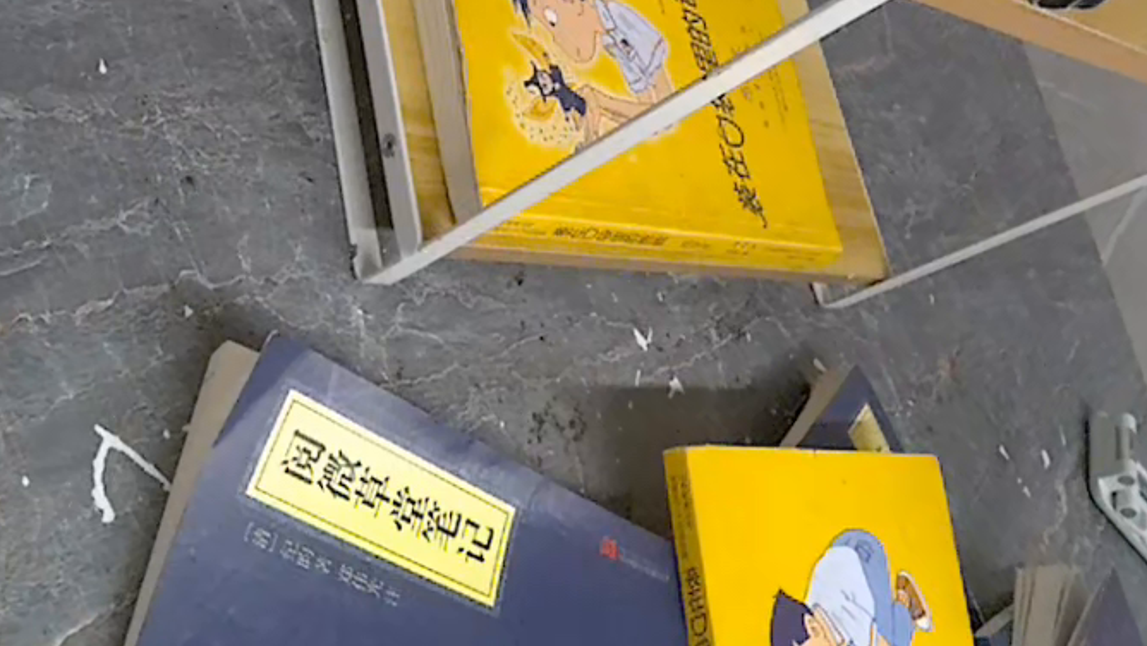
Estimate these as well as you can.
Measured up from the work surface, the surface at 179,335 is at 0 cm.
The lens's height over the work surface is 31 cm.
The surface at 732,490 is 5 cm above the work surface.
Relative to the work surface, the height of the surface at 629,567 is 3 cm.
